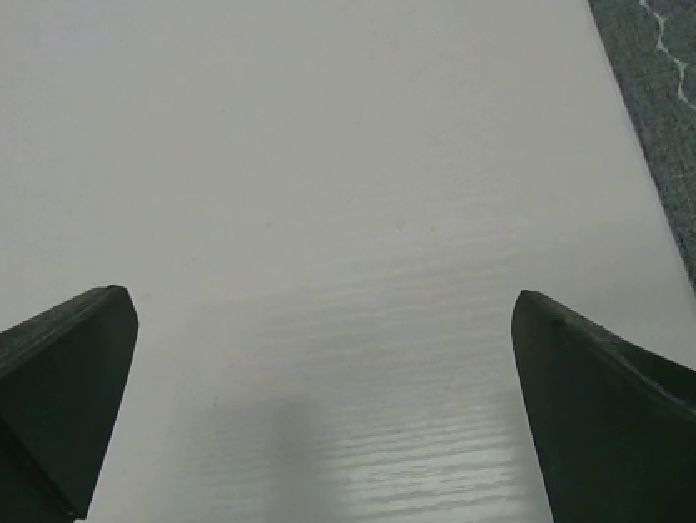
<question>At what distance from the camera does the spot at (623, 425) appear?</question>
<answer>I'd say 9.3 centimetres.</answer>
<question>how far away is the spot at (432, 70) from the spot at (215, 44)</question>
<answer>I'd say 9.8 centimetres.</answer>
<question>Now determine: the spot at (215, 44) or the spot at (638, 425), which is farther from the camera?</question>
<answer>The farther one is the spot at (215, 44).</answer>
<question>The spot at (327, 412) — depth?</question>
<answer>That's 20.7 centimetres.</answer>
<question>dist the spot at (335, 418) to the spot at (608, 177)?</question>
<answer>12.0 centimetres</answer>
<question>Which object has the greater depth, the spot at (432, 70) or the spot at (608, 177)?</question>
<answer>That's the spot at (432, 70).</answer>
